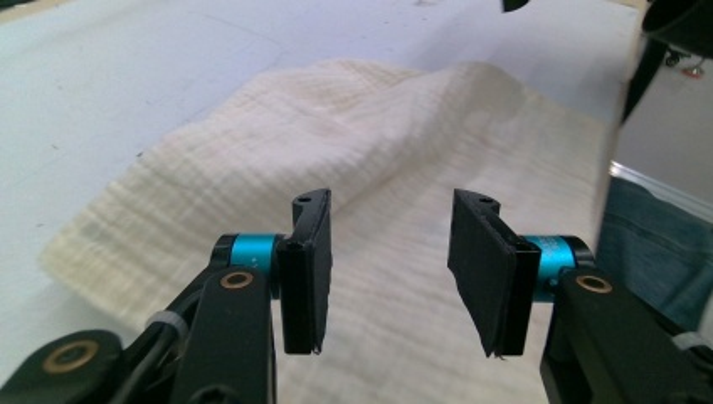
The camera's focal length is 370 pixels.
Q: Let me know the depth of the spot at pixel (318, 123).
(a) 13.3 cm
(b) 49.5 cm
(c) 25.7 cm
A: c
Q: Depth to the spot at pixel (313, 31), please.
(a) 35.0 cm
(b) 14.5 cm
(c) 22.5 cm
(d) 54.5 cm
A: a
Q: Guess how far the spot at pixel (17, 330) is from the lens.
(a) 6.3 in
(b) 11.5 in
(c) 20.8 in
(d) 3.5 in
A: a
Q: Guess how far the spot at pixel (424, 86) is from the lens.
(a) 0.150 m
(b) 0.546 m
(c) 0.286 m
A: c
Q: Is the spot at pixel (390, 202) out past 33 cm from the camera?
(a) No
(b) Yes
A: a
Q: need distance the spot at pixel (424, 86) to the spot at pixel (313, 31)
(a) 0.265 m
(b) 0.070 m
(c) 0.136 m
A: c
